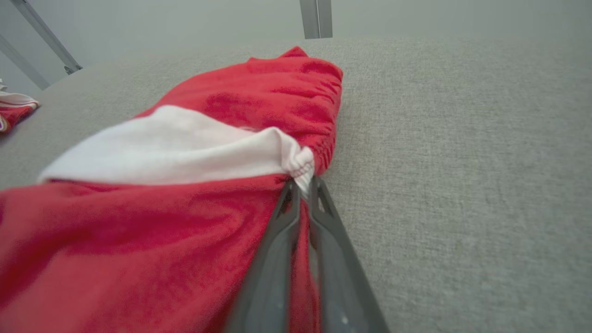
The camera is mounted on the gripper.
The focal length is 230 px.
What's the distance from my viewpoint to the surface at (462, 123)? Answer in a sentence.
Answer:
Its depth is about 13.8 centimetres.
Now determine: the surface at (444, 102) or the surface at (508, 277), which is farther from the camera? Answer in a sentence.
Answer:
The surface at (444, 102) is the more distant one.
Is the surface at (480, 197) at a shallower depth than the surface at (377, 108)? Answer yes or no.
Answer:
yes
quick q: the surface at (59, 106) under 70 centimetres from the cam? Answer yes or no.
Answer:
yes
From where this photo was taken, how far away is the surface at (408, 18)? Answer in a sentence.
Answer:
It's about 48.8 centimetres away.
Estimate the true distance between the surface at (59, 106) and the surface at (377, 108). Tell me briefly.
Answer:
Somewhere around 37.8 centimetres.
